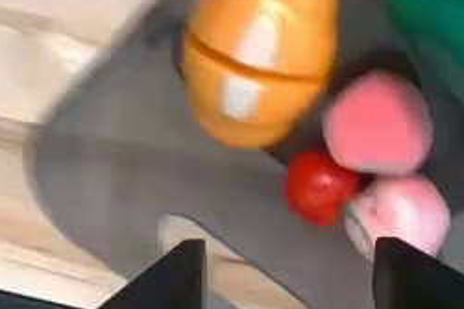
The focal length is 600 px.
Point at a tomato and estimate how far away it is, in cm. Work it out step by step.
Location: (322, 184)
Edge pixels: (289, 169), (344, 204)
Apparent size = sqrt((344 - 289)^2 + (204 - 169)^2) = 65 px
Physical size ≈ 2.2 cm
Depth = focal length * physical size / apparent size = 600 * 2.2 / 65 = 20.3 cm
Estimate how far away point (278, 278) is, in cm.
25.5
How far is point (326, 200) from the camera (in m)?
0.204
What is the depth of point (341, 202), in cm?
20.5
